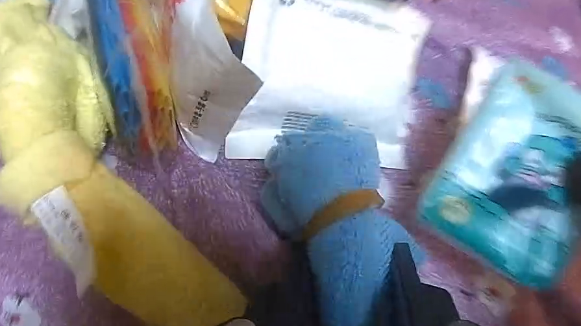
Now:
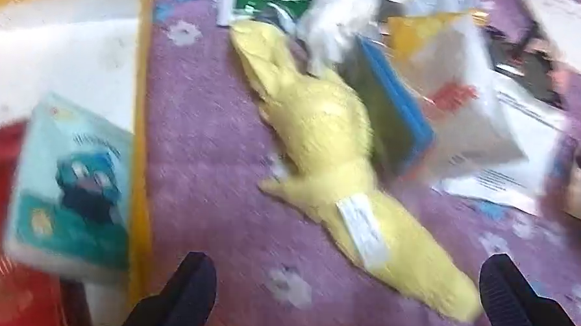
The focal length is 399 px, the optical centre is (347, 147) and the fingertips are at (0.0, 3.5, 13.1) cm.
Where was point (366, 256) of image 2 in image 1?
[80, 271]
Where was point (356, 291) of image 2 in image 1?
[94, 319]
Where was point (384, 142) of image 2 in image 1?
[114, 106]
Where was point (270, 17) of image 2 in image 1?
out of view
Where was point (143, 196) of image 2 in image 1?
out of view
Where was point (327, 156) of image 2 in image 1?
[12, 140]
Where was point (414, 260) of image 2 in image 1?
[137, 265]
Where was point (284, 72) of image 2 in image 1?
[4, 45]
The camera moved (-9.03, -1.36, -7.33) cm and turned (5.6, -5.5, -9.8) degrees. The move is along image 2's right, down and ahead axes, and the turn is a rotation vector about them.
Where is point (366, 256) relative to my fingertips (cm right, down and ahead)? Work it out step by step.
Match in image 1: (80, 271)
Lens distortion: too large to triangulate
Depth by eye ≈ 18.0 cm
Right of the camera ≈ 0.9 cm
Down from the camera ≈ 5.1 cm
Offset = (right, down, depth) − fingertips = (0.9, 5.1, 18.0) − (0.0, 3.5, 13.1) = (0.9, 1.6, 4.9) cm
Would the fingertips close on that exact spot? no
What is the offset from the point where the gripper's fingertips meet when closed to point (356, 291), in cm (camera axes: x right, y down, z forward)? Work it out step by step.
Match in image 1: (94, 319)
Lens distortion: too large to triangulate
Depth by eye ≈ 18.2 cm
Right of the camera ≈ 0.4 cm
Down from the camera ≈ 6.9 cm
Offset = (right, down, depth) − fingertips = (0.4, 6.9, 18.2) − (0.0, 3.5, 13.1) = (0.4, 3.4, 5.1) cm
Would the fingertips close on that exact spot? no
